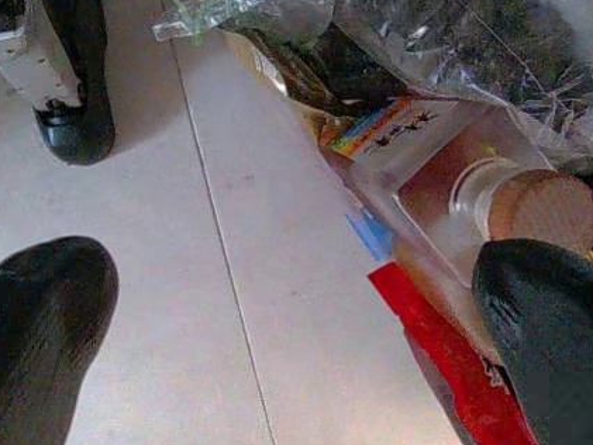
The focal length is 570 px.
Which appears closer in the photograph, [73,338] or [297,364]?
[73,338]

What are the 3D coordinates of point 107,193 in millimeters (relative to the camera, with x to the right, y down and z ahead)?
(-200, -31, 597)

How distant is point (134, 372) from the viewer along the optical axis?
2.115 feet

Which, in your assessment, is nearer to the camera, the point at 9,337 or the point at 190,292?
the point at 9,337

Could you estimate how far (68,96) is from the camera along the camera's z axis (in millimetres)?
529

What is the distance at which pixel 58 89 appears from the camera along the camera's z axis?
506 mm

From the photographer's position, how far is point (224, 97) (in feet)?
1.943

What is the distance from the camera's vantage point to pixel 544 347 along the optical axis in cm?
8.3

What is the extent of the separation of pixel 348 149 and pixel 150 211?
29.7cm

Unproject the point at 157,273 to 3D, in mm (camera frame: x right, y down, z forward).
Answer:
(-154, 56, 625)

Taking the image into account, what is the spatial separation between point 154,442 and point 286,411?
0.520 feet

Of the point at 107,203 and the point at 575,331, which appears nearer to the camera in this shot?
the point at 575,331

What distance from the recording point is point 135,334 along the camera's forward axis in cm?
63.5

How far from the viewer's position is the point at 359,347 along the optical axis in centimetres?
67.7

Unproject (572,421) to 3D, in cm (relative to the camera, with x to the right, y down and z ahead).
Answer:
(3.7, 2.7, 7.8)

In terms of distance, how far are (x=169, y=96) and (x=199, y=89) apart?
0.031 meters

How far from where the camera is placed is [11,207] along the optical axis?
0.582 meters

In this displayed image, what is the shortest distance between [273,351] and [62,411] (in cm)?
59.4

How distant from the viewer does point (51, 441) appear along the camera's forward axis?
79 mm

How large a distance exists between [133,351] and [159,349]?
30 millimetres

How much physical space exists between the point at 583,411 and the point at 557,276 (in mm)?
18
